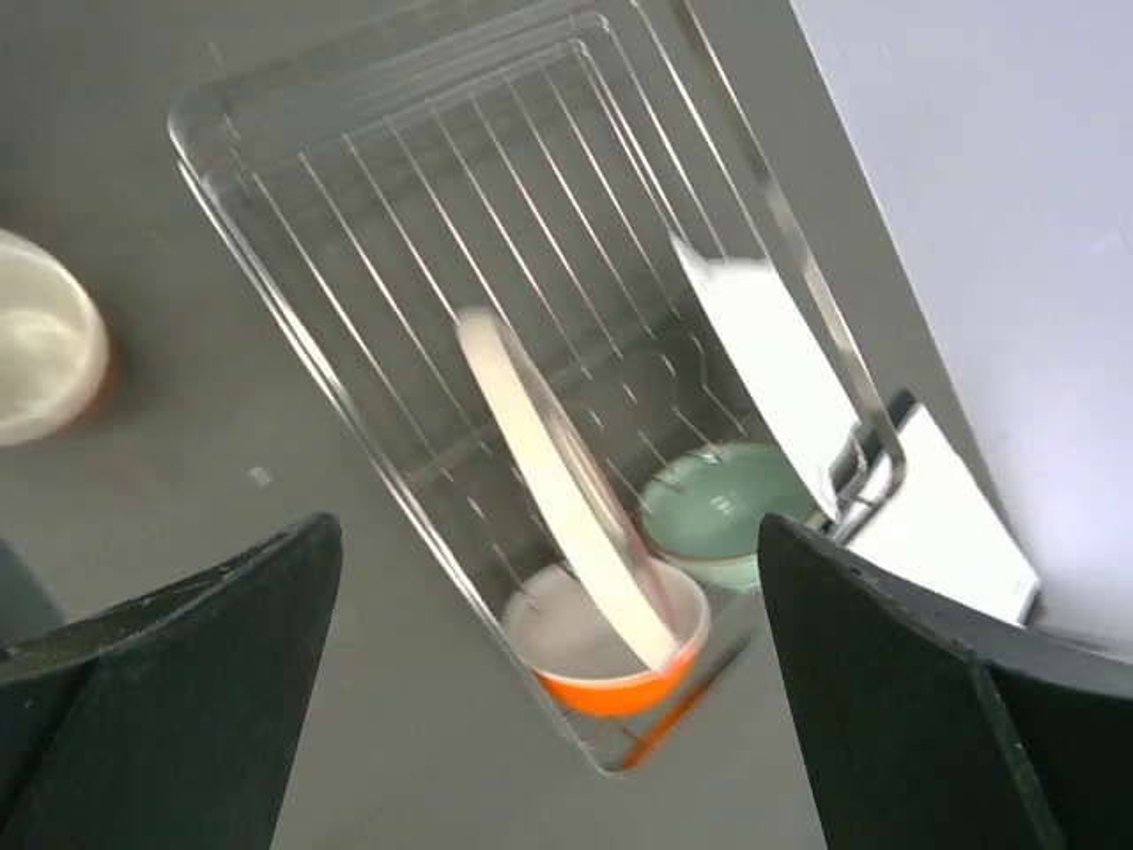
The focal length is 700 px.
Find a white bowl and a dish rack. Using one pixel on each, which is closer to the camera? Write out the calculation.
White bowl: at (61, 355), depth ~ 35.8 cm
Dish rack: at (457, 154), depth ~ 47.1 cm
Depths: 35.8 < 47.1
Closer: white bowl
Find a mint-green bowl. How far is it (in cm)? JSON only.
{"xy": [701, 509], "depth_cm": 47.7}
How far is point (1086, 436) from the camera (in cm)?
62.1
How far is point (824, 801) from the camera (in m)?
0.112
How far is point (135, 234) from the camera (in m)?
0.385
